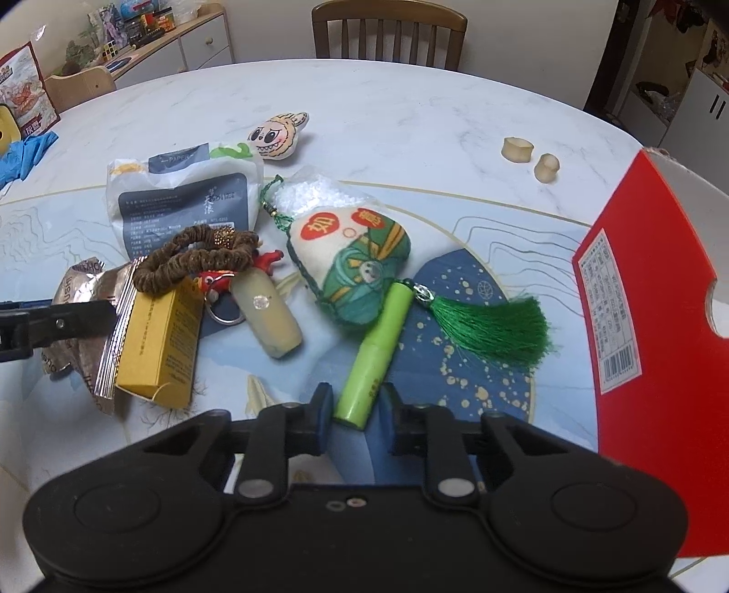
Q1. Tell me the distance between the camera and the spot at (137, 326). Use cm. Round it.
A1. It's about 16 centimeters away.

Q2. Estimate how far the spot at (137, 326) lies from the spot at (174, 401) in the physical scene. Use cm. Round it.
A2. The distance is about 5 centimeters.

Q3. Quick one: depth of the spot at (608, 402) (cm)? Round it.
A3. About 16 centimeters.

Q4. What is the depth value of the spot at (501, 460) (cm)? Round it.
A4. About 7 centimeters from the camera.

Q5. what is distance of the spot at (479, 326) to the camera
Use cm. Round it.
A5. The camera is 19 centimeters from the spot at (479, 326).

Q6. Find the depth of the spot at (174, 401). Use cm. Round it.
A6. I'd say 16 centimeters.

